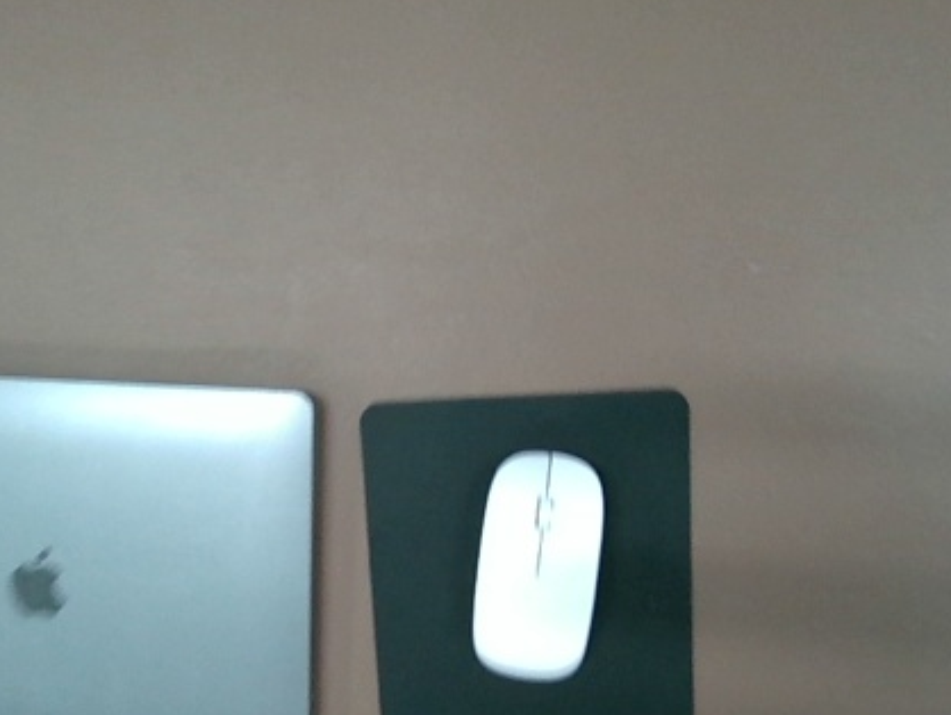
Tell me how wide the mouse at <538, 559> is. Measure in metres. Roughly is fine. 0.06 metres
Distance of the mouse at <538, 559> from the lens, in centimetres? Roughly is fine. 44 centimetres
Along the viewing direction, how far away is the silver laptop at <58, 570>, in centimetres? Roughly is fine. 47 centimetres
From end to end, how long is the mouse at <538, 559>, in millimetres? 117 millimetres
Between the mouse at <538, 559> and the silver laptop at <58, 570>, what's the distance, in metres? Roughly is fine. 0.26 metres
